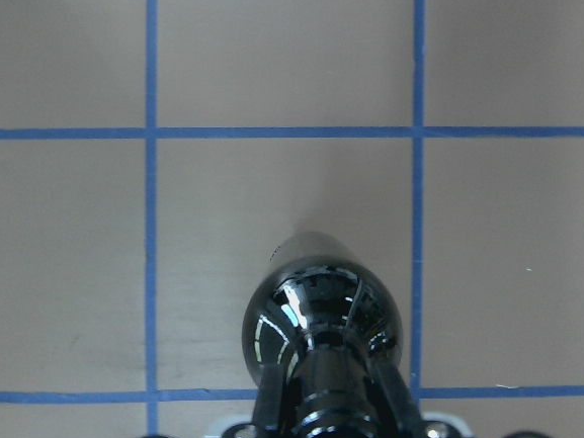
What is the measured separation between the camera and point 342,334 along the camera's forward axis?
17.9 cm

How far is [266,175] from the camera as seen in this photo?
424mm

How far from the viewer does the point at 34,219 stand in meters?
0.42

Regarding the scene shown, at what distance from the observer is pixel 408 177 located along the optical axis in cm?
42.6

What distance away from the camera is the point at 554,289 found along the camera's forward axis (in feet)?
1.41

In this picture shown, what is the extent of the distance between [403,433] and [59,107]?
41.5 cm

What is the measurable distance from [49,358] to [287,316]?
0.33 metres

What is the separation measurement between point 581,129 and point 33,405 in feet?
1.84

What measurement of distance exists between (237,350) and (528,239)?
28.6 centimetres

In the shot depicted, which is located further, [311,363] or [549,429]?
[549,429]

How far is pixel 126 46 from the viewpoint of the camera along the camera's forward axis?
42.2 centimetres

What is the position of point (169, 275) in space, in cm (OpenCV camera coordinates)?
(-11.1, 5.1, 42.5)

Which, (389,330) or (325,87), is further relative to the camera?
(325,87)

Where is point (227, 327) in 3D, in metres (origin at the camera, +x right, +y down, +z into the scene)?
(-0.059, 0.099, 0.426)

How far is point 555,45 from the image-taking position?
42.4cm

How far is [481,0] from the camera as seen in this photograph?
1.388ft

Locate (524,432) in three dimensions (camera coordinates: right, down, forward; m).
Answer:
(0.055, 0.050, 0.110)

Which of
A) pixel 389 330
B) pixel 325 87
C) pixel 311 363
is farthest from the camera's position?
pixel 325 87

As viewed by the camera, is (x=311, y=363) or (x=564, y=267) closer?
(x=311, y=363)

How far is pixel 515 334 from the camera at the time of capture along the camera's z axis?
16.88 inches

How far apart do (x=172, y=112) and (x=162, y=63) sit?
0.04m

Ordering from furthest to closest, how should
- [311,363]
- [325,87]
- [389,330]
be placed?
[325,87]
[389,330]
[311,363]

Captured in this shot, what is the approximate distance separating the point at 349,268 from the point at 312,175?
23.1cm
